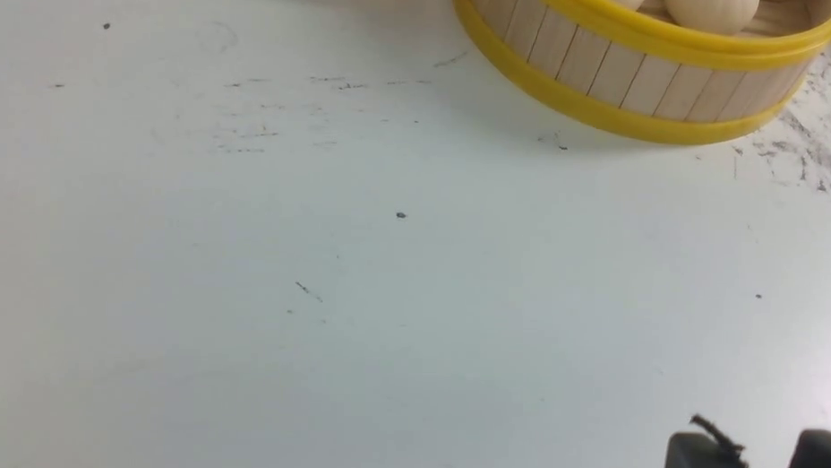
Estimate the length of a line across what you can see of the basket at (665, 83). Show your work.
Real size ≈ 17.7 cm
Edges: (481, 50), (821, 50)
Size in pixels = 821 - 481 = 340 px
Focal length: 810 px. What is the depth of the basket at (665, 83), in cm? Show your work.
Depth = focal length × real size / size in pixels = 810 × 17.7 / 340 = 42.2 cm
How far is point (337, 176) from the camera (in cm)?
38.0
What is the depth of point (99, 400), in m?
0.297
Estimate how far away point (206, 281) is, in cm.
33.3
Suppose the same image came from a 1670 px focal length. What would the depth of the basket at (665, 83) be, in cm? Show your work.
Depth = focal length × real size / size in pixels = 1670 × 17.7 / 340 = 86.9 cm
